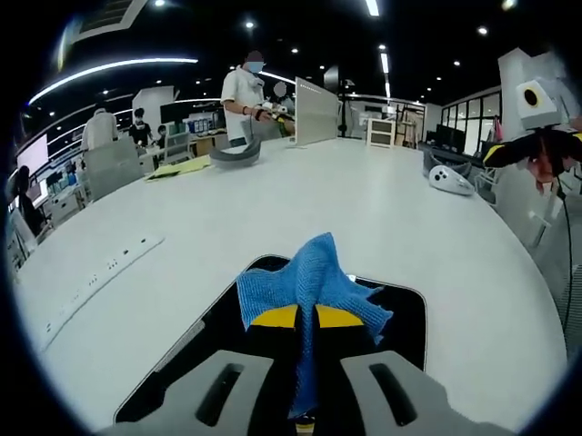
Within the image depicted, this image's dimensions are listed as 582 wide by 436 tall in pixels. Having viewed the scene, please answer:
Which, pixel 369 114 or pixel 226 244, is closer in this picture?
pixel 226 244

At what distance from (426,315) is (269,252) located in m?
0.162

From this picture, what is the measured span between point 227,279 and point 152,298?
8.2cm

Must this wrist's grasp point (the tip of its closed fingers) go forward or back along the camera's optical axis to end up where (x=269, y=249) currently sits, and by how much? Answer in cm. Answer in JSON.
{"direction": "forward", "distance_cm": 7.7}

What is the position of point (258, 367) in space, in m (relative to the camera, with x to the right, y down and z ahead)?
(-0.015, 0.050, 0.051)

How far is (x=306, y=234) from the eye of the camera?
0.739 feet

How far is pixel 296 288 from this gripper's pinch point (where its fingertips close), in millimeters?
6

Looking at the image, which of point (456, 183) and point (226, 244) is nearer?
point (226, 244)

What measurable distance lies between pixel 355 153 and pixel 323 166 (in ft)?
1.088

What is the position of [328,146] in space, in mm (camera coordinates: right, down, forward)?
(140, -388, 922)

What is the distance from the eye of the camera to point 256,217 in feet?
0.868

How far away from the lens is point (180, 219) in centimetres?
26.2

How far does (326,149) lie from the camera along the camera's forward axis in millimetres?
832

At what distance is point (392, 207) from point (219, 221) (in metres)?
0.270

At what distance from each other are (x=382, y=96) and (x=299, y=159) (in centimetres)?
624.0

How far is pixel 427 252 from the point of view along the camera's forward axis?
0.189 meters

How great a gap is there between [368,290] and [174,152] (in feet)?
9.969

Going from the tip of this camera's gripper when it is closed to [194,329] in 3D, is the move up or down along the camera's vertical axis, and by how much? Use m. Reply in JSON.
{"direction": "down", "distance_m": 0.027}

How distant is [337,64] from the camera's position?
132.5 centimetres

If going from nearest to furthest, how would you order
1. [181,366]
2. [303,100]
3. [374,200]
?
[181,366] → [374,200] → [303,100]

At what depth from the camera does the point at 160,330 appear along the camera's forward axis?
0.103 m

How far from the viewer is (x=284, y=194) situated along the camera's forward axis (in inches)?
13.31

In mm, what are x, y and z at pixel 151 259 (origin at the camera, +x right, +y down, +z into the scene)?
(-180, 44, 176)

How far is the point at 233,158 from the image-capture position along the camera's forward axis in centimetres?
51.0

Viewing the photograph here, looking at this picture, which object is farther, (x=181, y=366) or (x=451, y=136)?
(x=451, y=136)

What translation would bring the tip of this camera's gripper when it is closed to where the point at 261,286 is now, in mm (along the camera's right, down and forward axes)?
(-25, -7, 0)

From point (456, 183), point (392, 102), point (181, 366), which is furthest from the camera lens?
point (392, 102)
